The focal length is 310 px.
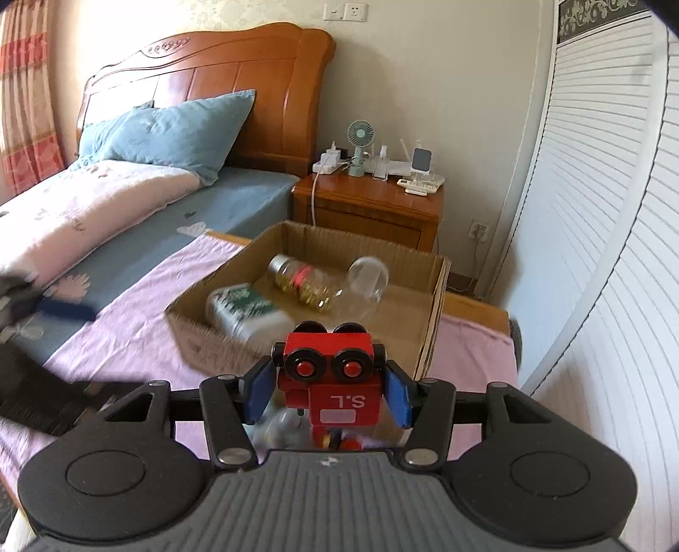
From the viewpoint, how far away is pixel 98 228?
639 millimetres

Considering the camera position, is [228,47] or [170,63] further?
[170,63]

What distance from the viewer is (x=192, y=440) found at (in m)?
0.257

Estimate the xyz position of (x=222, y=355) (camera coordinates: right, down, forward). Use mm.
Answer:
(-99, 59, 278)

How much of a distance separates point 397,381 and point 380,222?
888 millimetres

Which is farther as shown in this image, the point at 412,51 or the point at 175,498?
the point at 412,51

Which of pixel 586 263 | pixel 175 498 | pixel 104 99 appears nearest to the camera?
pixel 175 498

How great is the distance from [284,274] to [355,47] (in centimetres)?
110.4

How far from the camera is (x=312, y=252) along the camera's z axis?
1.562 ft

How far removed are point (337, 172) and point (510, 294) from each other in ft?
2.574

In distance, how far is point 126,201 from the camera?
0.721 meters

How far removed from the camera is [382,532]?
0.038 meters

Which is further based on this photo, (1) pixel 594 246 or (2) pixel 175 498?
(1) pixel 594 246

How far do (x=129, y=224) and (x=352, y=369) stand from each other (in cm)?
87.7

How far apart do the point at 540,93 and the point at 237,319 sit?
4.169ft

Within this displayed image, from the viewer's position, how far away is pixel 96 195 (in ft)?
2.231

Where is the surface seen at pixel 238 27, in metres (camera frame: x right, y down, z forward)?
(-0.407, -1.187, 1.008)

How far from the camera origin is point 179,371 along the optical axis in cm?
32.2

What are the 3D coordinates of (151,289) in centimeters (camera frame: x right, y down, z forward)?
(-27.3, -0.3, 43.2)

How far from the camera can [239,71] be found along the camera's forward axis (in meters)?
1.033

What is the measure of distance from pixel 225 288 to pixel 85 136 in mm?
1980

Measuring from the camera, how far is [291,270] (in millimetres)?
392

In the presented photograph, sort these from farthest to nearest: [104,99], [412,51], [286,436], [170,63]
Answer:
[104,99], [170,63], [412,51], [286,436]
